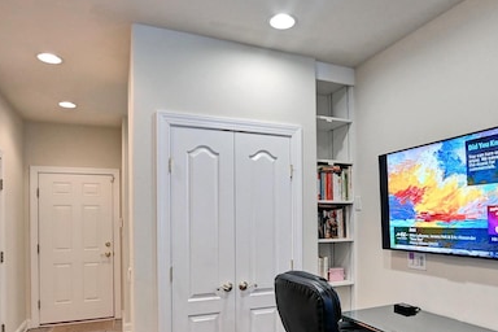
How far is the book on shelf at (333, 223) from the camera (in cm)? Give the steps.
Edges: (333, 207), (333, 239)
Physical span ≈ 27.0 cm
Span in the image = 239 - 207 = 32 px
Focal length ≈ 380 px
Depth = focal length × physical span / span in the image = 380 × 27.0 / 32 = 320.6 cm
